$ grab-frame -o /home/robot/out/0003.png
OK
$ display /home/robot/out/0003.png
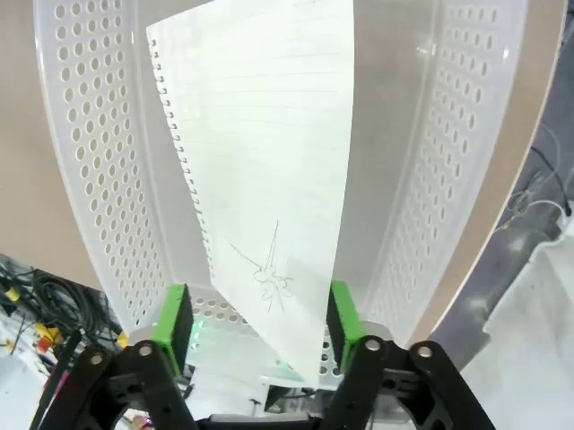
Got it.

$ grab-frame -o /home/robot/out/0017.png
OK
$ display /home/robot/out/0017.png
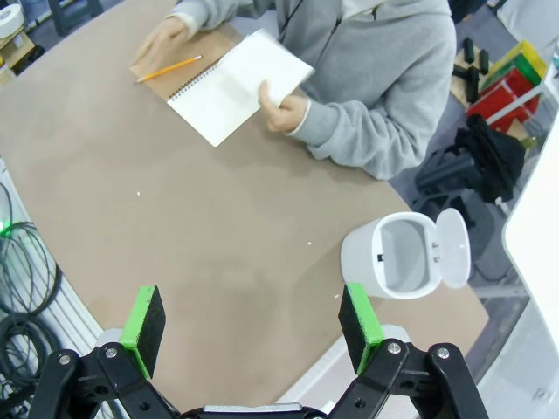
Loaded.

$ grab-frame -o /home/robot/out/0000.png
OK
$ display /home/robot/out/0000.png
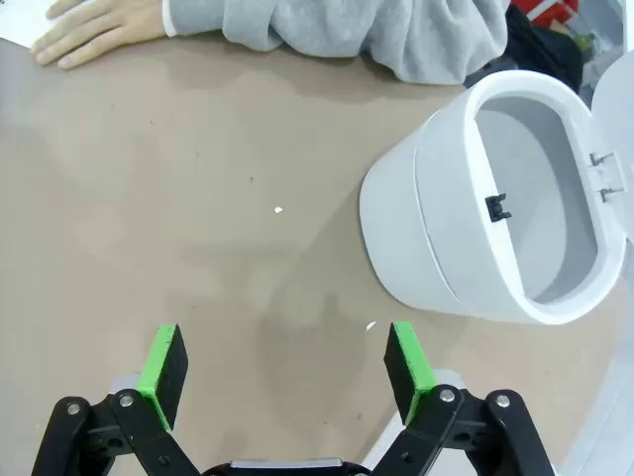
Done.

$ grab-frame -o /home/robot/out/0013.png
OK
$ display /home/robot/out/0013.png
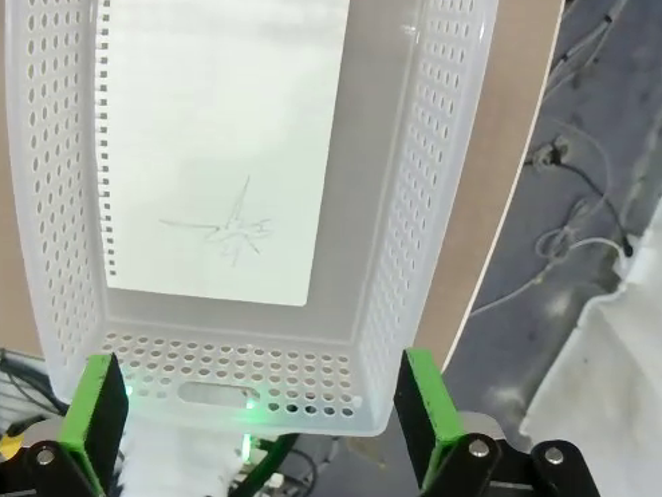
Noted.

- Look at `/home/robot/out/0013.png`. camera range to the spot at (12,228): 29.3 cm.
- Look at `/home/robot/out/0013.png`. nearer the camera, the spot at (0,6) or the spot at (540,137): The spot at (0,6).
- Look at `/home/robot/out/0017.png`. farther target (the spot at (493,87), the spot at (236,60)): The spot at (493,87).
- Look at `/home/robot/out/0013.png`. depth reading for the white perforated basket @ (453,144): 21.0 cm.
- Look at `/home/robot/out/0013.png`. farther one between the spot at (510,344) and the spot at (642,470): The spot at (510,344).
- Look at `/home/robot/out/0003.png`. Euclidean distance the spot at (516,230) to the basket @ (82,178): 150.6 cm.
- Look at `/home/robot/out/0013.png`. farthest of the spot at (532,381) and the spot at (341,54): The spot at (532,381).
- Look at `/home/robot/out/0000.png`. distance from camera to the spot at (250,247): 24.9 cm.
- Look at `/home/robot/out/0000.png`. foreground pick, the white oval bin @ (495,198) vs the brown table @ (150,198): The white oval bin.
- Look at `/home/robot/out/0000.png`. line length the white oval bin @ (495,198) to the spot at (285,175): 15.6 cm.
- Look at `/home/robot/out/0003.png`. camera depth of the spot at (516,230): 117.8 cm.
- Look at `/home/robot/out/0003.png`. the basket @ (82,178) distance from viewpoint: 16.4 cm.
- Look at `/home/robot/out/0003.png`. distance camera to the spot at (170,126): 20.5 cm.
